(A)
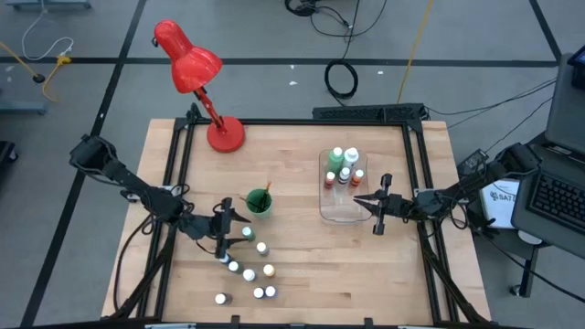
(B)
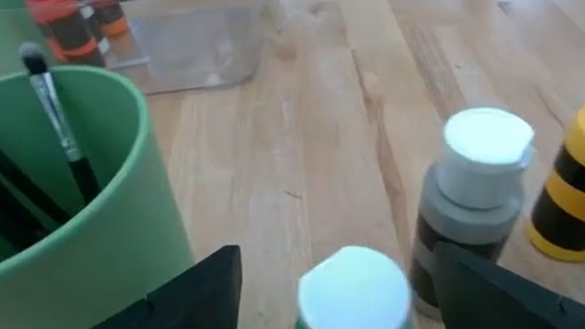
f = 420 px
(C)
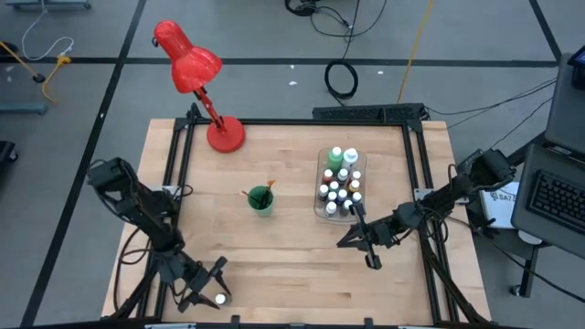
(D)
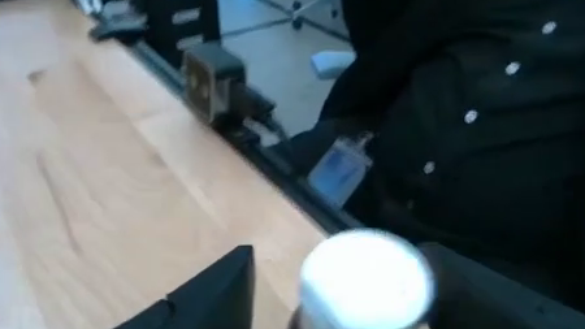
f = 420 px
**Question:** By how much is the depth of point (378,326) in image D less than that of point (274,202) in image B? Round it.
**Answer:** 18 cm

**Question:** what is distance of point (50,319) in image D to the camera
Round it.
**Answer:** 19 cm

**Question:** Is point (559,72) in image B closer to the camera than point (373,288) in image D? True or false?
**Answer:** False

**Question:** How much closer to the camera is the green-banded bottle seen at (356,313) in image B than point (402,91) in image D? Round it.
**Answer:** 45 cm

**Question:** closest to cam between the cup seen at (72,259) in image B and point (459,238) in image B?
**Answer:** The cup seen at (72,259) in image B

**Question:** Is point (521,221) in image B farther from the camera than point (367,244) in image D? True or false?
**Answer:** True

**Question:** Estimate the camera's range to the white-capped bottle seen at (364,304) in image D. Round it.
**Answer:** 8 cm

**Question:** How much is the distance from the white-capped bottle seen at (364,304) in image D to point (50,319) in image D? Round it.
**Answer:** 17 cm

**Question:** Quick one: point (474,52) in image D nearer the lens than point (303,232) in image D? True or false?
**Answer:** False

